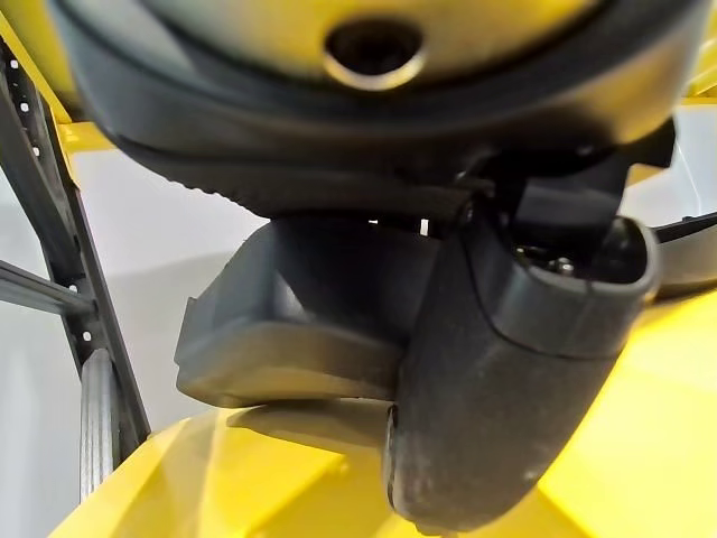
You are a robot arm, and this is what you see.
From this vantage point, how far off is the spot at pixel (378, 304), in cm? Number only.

8.2

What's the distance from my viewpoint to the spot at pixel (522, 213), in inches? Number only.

2.2

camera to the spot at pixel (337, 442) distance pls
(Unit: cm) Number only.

12.9

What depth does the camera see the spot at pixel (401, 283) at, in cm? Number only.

8.4

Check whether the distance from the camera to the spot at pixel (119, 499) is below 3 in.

No.

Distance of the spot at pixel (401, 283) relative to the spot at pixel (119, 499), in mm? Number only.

167

